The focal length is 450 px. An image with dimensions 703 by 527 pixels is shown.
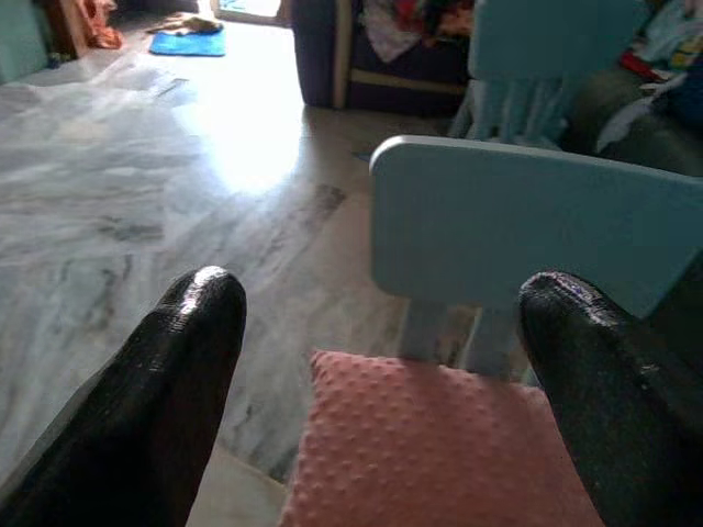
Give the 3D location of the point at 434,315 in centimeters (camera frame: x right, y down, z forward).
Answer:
(9.8, 6.7, 55.5)

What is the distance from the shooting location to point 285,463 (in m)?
0.84

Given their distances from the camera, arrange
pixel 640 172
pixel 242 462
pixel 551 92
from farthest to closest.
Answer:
pixel 551 92, pixel 242 462, pixel 640 172

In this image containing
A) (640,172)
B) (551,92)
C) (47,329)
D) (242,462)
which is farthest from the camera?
(551,92)

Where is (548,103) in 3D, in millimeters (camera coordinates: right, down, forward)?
(527, -432, 1216)

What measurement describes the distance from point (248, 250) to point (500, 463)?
0.91 meters

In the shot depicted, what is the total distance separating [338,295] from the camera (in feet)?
3.75

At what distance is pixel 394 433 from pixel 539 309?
0.44 meters

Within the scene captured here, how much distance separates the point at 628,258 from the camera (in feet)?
1.60

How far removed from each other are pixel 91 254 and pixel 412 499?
1063 mm

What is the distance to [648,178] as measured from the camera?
44.3 cm

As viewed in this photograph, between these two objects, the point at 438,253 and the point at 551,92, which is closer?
the point at 438,253

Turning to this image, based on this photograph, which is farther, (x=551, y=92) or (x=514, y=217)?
(x=551, y=92)

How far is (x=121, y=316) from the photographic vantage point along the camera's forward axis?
103.5cm

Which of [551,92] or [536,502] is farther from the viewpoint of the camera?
[551,92]

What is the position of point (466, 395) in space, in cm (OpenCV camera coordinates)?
(13.4, 16.3, 54.1)

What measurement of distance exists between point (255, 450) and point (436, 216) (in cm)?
62.2

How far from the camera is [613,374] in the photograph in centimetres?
7.0

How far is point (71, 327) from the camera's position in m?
1.00

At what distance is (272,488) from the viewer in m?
0.81

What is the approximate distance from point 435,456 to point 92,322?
0.88m

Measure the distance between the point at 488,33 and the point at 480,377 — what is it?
797 mm

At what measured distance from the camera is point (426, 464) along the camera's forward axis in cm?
47.9
